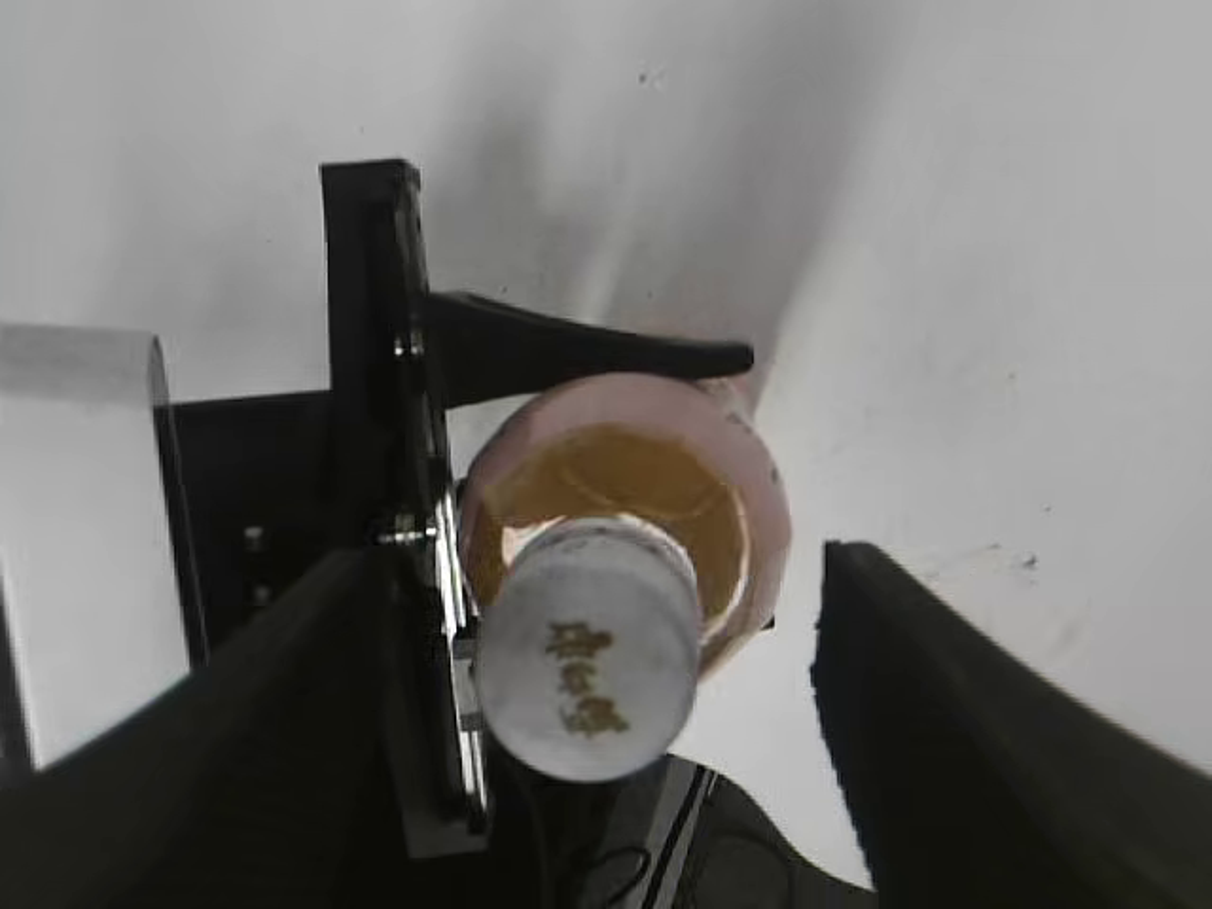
Input: I'm curious how wide the cap is. (in m) Roughly is fine. Answer in JSON.
Output: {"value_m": 0.03}
Input: Distance of the cap from the lens (m)? Roughly is fine. Answer in JSON.
Output: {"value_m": 0.11}
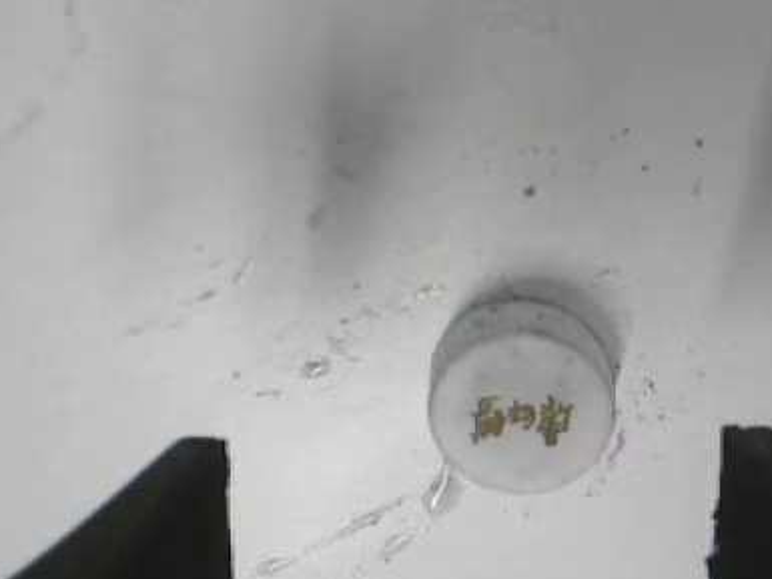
Input: Distance of the cap from the lens (m)? Roughly is fine. Answer in JSON.
Output: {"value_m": 0.15}
